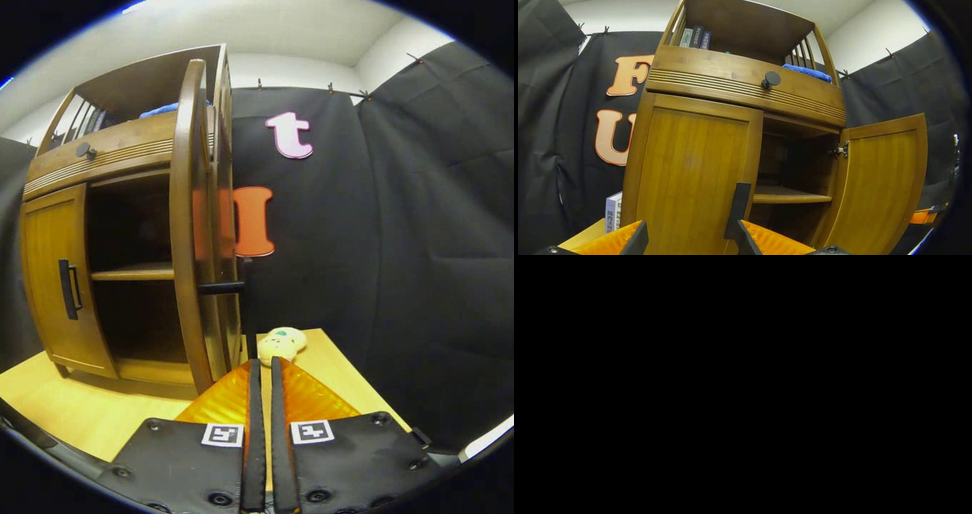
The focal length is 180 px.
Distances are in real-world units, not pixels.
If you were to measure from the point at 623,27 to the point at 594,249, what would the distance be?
1424mm

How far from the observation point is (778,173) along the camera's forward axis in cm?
75.0

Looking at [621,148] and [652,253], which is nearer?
[652,253]

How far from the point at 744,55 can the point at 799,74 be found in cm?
46.9

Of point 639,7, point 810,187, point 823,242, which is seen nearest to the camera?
point 823,242

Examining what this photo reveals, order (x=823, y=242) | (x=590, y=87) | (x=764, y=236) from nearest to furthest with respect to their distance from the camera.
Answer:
(x=764, y=236) → (x=823, y=242) → (x=590, y=87)

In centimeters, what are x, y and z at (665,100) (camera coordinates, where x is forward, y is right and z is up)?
(32.3, -15.3, 6.2)

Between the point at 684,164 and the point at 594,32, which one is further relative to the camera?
the point at 594,32

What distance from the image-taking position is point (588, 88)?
676 mm

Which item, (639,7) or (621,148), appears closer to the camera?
(621,148)

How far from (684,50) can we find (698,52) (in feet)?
0.104

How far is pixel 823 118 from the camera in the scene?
43.9cm

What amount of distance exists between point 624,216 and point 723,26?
2.881ft

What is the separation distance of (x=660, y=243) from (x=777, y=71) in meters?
0.524

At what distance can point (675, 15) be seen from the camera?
43.7cm

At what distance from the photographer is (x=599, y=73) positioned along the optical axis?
2.320 feet

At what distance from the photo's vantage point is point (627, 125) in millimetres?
719

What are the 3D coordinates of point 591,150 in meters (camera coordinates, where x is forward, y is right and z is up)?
(0.649, -0.757, -0.128)

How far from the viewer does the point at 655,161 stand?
0.964ft

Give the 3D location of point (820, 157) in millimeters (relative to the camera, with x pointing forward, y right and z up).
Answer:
(542, 251, -104)

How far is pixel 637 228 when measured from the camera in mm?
102

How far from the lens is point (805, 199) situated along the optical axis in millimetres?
404

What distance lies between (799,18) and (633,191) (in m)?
0.894
